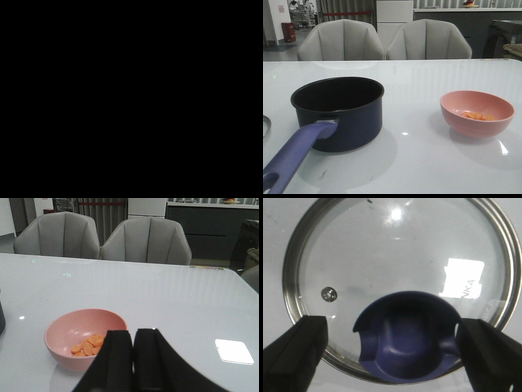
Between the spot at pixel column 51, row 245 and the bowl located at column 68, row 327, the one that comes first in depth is the bowl located at column 68, row 327.
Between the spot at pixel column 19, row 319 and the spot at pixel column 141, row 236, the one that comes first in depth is the spot at pixel column 19, row 319.
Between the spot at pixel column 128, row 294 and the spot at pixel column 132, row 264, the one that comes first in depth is the spot at pixel column 128, row 294.
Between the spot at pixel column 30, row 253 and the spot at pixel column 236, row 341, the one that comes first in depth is the spot at pixel column 236, row 341.
